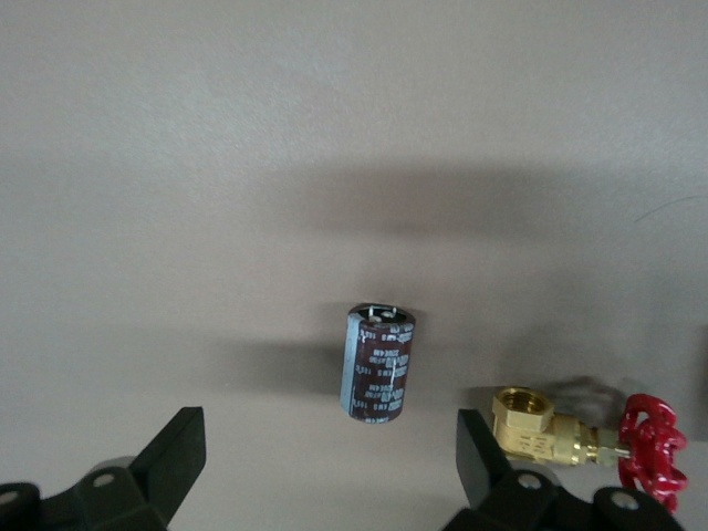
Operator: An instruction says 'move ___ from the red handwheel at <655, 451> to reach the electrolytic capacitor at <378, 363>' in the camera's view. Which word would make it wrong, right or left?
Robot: Right
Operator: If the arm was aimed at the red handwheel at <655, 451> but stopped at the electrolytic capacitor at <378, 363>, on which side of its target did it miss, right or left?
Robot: Left
